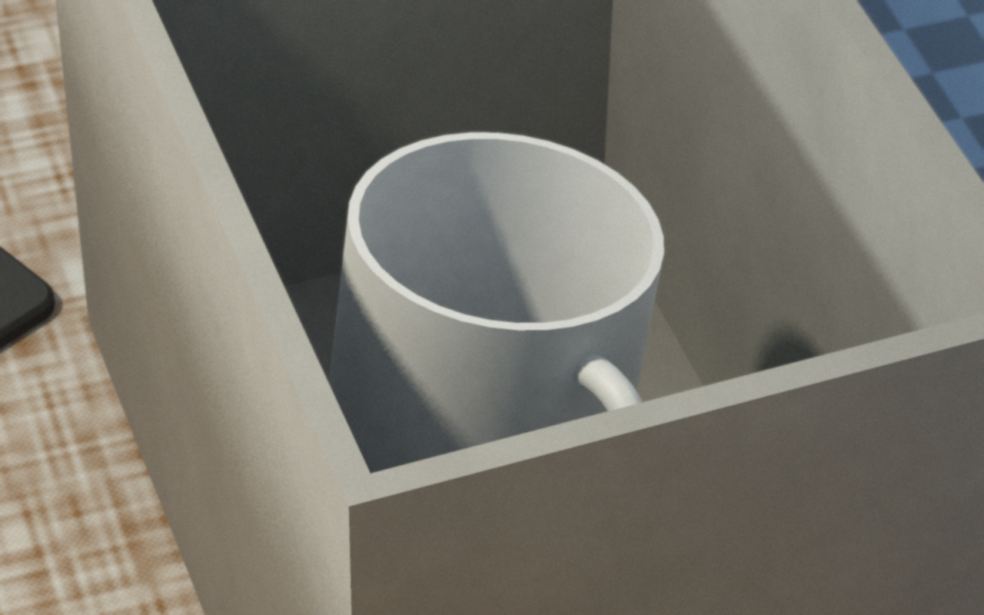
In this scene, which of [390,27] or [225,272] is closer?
[225,272]

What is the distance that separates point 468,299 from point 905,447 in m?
0.189

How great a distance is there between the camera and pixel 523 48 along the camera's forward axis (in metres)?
1.139

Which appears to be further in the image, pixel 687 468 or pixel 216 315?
pixel 216 315

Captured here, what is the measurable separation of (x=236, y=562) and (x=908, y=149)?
0.778 feet

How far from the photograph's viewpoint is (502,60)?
3.738 ft

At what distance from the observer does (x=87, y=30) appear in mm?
1018

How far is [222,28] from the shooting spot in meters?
1.085

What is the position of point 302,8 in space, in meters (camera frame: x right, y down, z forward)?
(-0.063, -0.099, 1.091)

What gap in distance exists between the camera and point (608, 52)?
3.789ft

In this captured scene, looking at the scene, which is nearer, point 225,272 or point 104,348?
point 225,272

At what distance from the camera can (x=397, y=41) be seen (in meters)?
1.116

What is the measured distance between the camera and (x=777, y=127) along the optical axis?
1016 mm

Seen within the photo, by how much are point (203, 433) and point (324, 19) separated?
0.569ft

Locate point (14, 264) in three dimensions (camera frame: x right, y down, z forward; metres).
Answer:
(-0.169, -0.015, 1.175)

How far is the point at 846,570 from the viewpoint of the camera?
905mm

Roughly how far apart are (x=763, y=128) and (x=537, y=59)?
139mm
